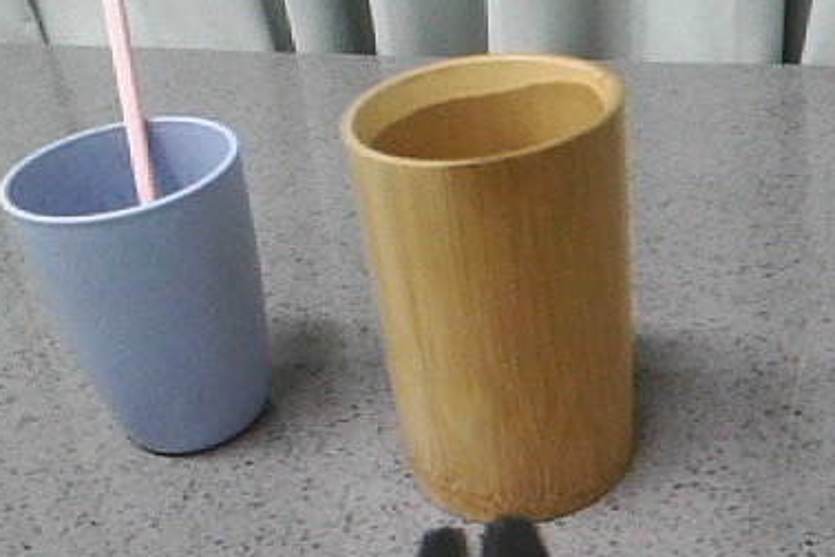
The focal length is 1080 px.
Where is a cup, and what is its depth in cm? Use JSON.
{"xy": [153, 288], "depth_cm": 34.9}
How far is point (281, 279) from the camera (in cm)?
50.3
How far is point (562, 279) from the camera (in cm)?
30.3
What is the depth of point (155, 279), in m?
0.347
